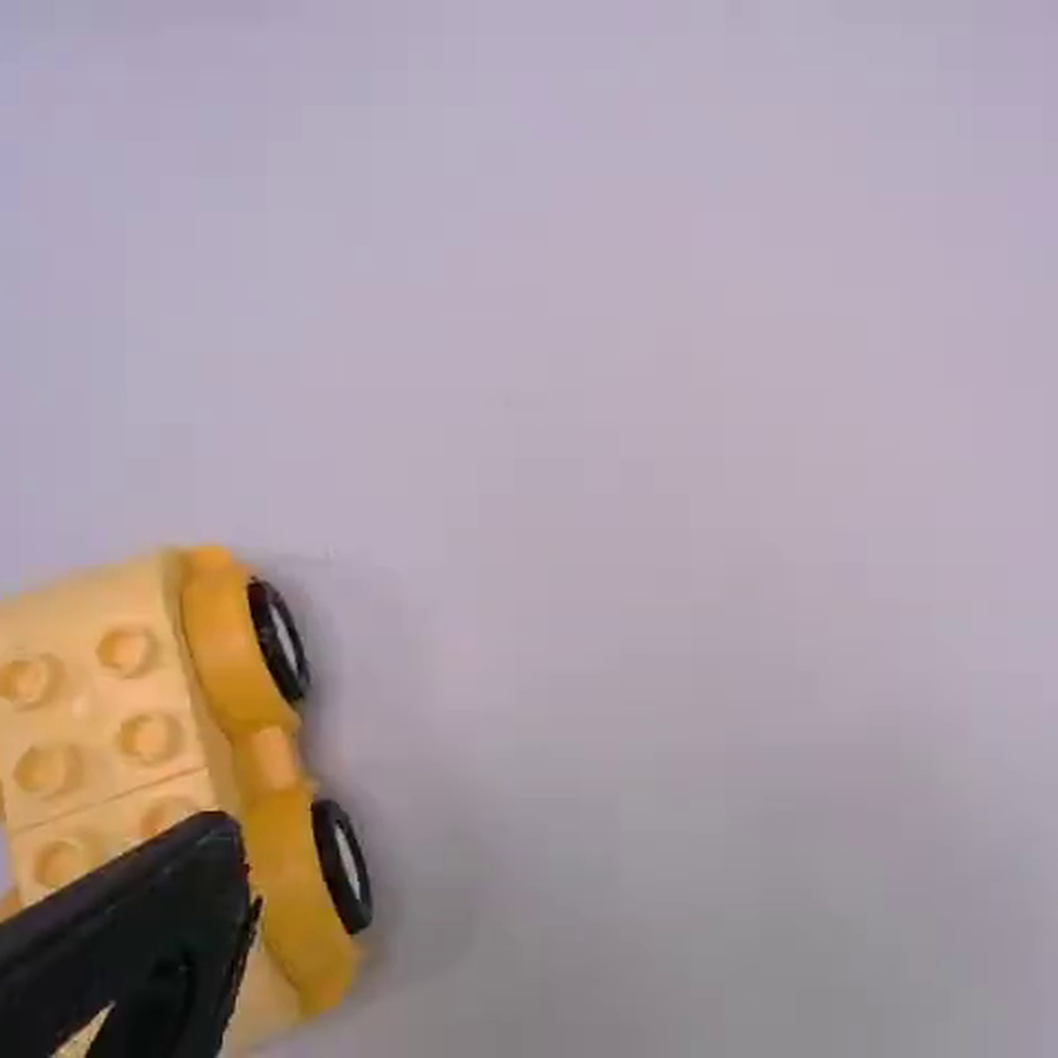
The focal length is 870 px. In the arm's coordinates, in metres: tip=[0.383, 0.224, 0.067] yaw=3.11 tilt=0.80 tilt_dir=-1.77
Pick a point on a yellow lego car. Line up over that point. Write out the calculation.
Yellow lego car: at (122, 695)
Going straight down, the gripper lands at: (586, 848)
Gap right in the picture ≈ -0.087 m
Gap up in the picture ≈ 0.026 m
Picture right, in the arm's axes = (cos(yaw), sin(yaw)) = (cos(3.11), sin(3.11)) = (-1.000, 0.032)
Picture up, in the arm's axes = (-sin(yaw), cos(yaw)) = (-0.032, -1.000)
Move = gap right × picture right + gap up × picture up = -0.087 × (-1.000, 0.032) + 0.026 × (-0.032, -1.000) = (0.086, -0.029) m
New position = tip + move = (0.383, 0.224) + (0.086, -0.029) = (0.469, 0.195) m
Distance to move = √(0.086² + (-0.029)²) = 0.091 m
Lined up before the move (within 0.02 m)? 0.091 ≥ 0.02, so no
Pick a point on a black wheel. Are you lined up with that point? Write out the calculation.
Black wheel: at (338, 847)
Going straight down, the gripper lands at: (586, 848)
Gap right in the picture ≈ -0.050 m
Gap up in the picture ≈ 0.000 m
Picture right, in the arm's axes = (cos(yaw), sin(yaw)) = (cos(3.11), sin(3.11)) = (-1.000, 0.032)
Picture up, in the arm's axes = (-sin(yaw), cos(yaw)) = (-0.032, -1.000)
Move = gap right × picture right + gap up × picture up = -0.050 × (-1.000, 0.032) + 0.000 × (-0.032, -1.000) = (0.050, -0.002) m
New position = tip + move = (0.383, 0.224) + (0.050, -0.002) = (0.433, 0.222) m
Distance to move = √(0.050² + (-0.002)²) = 0.050 m
Lined up (within 0.02 m)? 0.050 ≥ 0.02, so no
